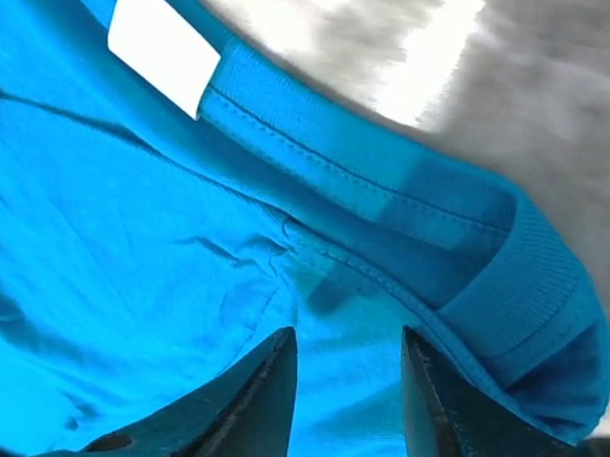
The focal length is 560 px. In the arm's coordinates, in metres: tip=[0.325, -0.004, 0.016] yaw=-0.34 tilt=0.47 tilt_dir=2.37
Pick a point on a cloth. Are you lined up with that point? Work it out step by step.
Cloth: pixel (105, 246)
Going straight down, the gripper lands at: (362, 323)
Gap right in the image ≈ -0.093 m
Gap up in the image ≈ -0.001 m
Image right, in the arm's axes = (cos(yaw), sin(yaw)) = (cos(-0.34), sin(-0.34)) = (0.943, -0.333)
Image up, in the arm's axes = (-sin(yaw), cos(yaw)) = (0.333, 0.943)
Move = gap right * image right + gap up * image up = -0.093 * (0.943, -0.333) + (-0.001) * (0.333, 0.943) = (-0.088, 0.030) m
Goal = tip + move = (0.325, -0.004) + (-0.088, 0.030) = (0.237, 0.026) m
Distance to move = sqrt((-0.088)^2 + 0.030^2) = 0.093 m
Lined up (within 0.02 m)? 0.093 >= 0.02, so no
